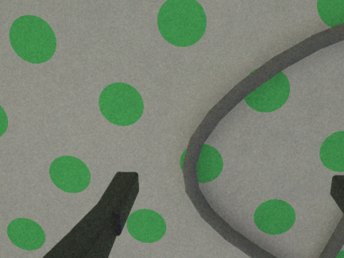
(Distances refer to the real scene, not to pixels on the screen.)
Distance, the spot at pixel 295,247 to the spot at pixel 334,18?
~11.2 cm.
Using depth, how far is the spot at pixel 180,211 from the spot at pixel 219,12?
~9.7 cm.
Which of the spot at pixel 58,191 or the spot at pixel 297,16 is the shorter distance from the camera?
The spot at pixel 297,16.
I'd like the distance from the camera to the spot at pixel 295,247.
~15.7 cm.
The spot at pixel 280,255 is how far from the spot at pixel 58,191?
~11.7 cm.
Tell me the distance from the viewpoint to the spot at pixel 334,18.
~11.7 cm.
